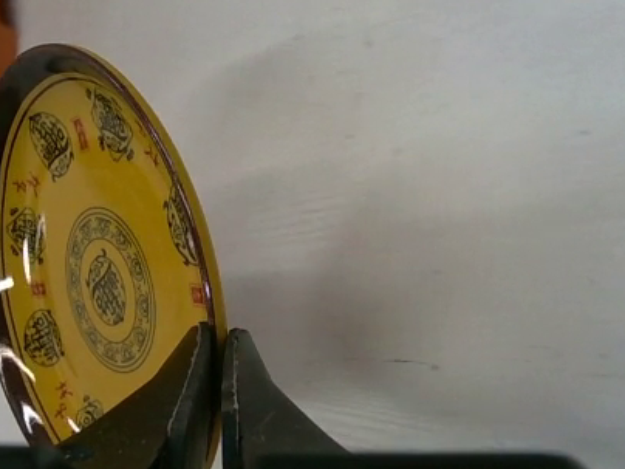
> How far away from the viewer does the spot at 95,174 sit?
The spot at 95,174 is at a depth of 7.4 in.
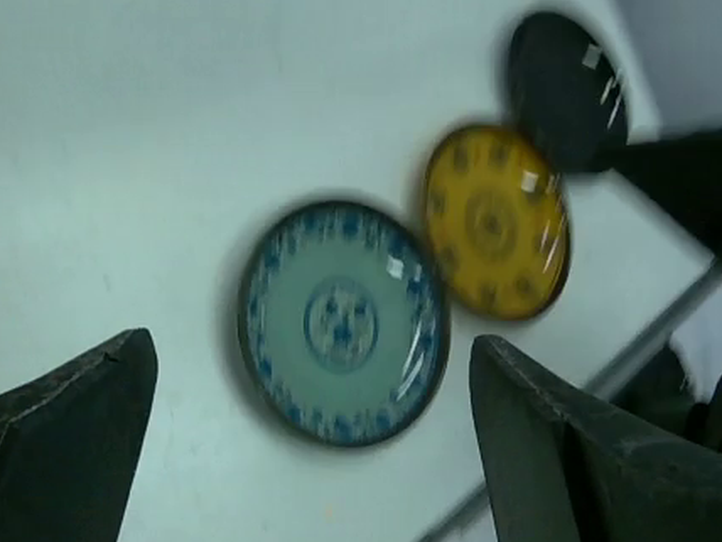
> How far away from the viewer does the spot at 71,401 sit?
The spot at 71,401 is at a depth of 4.1 in.
